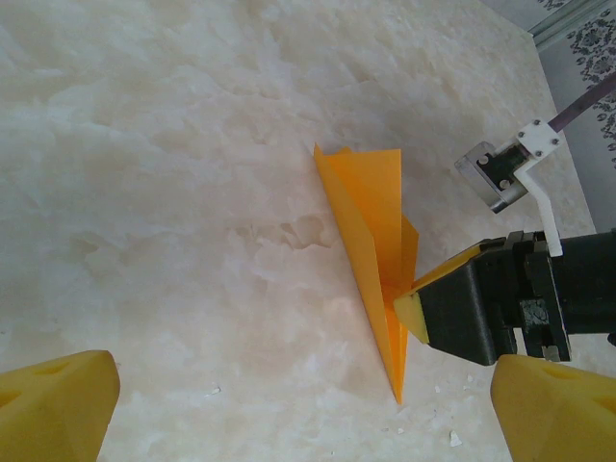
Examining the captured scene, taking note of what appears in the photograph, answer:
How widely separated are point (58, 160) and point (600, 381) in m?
0.249

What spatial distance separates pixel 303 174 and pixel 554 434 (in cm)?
25.3

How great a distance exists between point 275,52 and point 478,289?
25.4cm

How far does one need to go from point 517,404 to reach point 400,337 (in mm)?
214

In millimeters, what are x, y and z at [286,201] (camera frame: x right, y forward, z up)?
(-12, 289, 25)

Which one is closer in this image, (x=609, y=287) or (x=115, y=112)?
(x=609, y=287)

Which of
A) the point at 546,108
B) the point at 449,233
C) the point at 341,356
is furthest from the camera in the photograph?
the point at 546,108

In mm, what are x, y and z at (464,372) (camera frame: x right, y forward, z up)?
(149, 345, -126)

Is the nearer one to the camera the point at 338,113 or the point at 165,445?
the point at 165,445

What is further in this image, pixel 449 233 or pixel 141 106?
pixel 449 233

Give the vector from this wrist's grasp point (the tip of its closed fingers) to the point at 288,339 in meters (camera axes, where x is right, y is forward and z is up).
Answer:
(-0.010, 0.164, -0.037)

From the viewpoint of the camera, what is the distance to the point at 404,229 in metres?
0.337

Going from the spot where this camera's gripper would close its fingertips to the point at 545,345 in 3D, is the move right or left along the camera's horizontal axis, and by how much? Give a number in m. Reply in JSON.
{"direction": "right", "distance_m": 0.129}

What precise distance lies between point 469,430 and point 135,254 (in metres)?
0.310

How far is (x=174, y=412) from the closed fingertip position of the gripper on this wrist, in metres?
0.148

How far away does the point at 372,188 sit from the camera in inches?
11.33

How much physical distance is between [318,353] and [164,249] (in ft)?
0.416

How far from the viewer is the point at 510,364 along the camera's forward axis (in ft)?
0.287

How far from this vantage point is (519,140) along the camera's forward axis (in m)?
0.216

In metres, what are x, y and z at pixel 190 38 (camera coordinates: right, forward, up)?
(-0.084, 0.283, 0.148)

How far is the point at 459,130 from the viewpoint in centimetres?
46.6

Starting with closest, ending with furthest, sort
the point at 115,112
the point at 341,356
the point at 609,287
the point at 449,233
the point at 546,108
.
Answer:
the point at 609,287
the point at 115,112
the point at 341,356
the point at 449,233
the point at 546,108

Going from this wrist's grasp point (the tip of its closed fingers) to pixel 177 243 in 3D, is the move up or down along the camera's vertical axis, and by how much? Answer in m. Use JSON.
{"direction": "up", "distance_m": 0.028}

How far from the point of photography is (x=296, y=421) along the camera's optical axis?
0.244 m

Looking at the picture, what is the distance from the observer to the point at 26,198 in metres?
0.197

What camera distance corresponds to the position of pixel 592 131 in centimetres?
68.3

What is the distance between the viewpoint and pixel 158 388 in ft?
0.675
